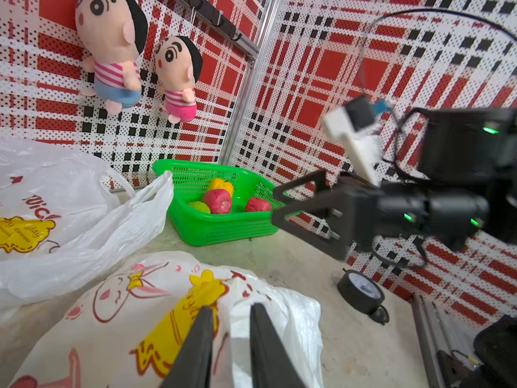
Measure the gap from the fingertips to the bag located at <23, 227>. 35.4 centimeters
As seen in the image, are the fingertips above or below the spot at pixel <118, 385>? above
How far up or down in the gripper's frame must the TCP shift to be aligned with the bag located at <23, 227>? down 8.9 centimeters
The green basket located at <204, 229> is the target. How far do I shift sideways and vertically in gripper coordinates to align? left 5.0 centimeters and down 17.3 centimeters
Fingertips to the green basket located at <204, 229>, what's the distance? 34.6 centimeters
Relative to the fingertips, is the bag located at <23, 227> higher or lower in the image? higher
